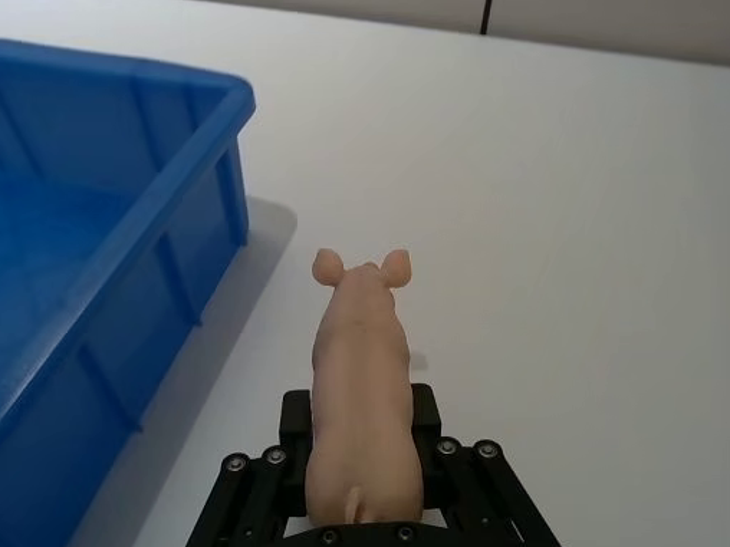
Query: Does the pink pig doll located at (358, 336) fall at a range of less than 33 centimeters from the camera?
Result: yes
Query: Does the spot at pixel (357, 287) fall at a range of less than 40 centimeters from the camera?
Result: yes
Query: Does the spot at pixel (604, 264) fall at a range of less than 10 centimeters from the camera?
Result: no
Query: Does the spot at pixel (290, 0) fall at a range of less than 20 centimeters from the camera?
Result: no
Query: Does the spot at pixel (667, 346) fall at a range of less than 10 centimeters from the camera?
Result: no
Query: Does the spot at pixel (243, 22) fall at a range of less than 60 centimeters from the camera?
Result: yes
